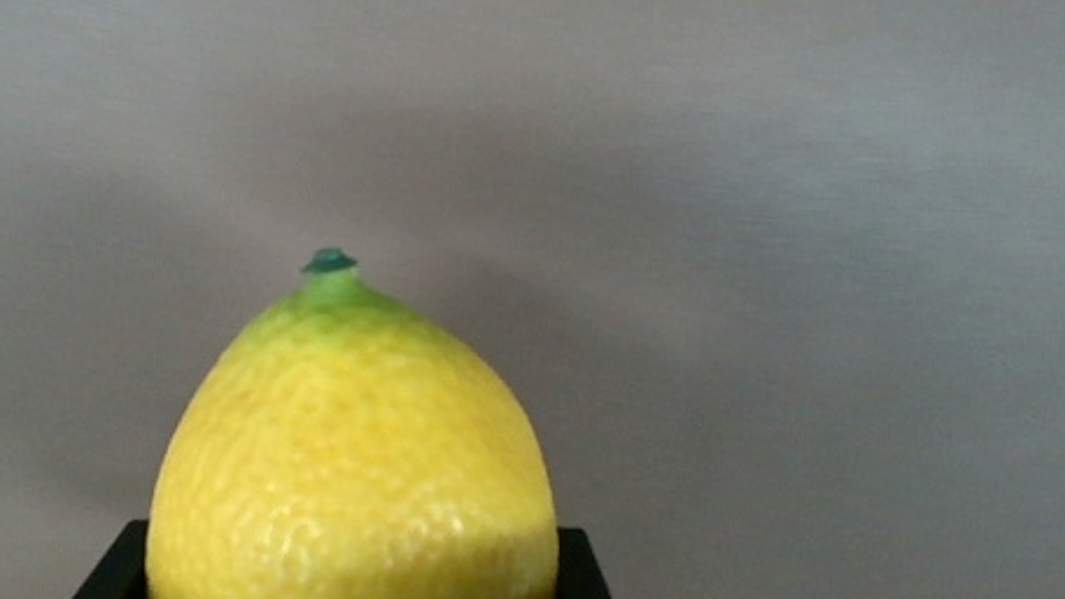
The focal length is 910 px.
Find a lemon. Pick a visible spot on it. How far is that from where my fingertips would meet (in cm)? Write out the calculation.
Where the fingertips would meet: at (356, 591), depth ≈ 16.4 cm
Lemon: at (350, 544), depth ≈ 11.0 cm
Ahead = object depth − fingertip depth = 11.0 − 16.4 = -5.4 cm
Right of the fingertips ≈ 0.3 cm
Down from the fingertips ≈ -2.6 cm
Total distance = √(ahead² + right² + down²) = √((-5.4)² + 0.3² + (-2.6)²) = 6.0 cm
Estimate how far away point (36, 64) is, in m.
0.213
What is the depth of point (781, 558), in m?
0.253
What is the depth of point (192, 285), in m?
0.226
